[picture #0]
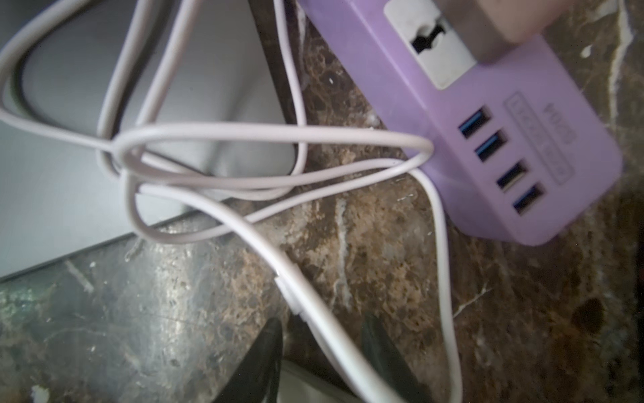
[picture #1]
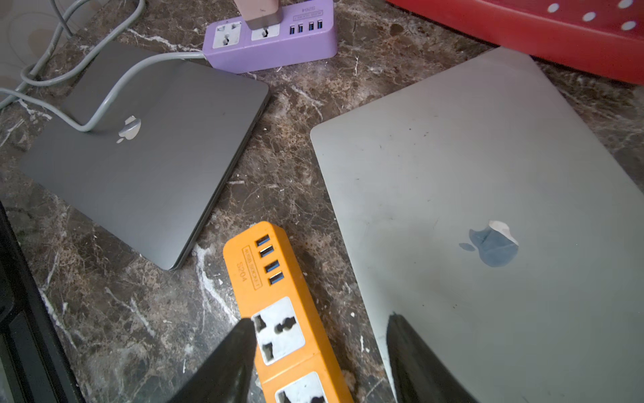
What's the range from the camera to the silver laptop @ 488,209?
It's roughly 17.7 centimetres from the lens.
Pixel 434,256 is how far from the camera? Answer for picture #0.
The depth is 10.8 centimetres.
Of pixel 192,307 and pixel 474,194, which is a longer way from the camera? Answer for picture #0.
Pixel 192,307, by depth.
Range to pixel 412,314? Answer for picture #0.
The depth is 10.8 centimetres.
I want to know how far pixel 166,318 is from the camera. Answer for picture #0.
10.4 centimetres.
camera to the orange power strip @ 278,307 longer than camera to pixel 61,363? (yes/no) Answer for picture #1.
No.
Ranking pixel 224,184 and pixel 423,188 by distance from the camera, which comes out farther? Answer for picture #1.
That's pixel 224,184.
